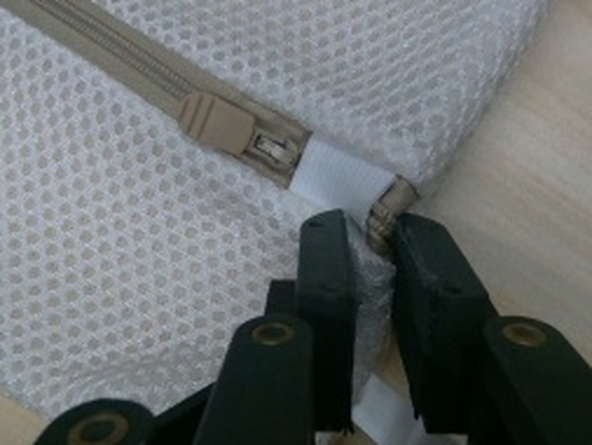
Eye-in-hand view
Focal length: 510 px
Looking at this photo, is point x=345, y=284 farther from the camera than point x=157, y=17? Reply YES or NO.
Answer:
NO
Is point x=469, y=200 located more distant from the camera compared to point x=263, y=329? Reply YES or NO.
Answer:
YES
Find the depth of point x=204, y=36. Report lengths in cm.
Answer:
around 10.9 centimetres
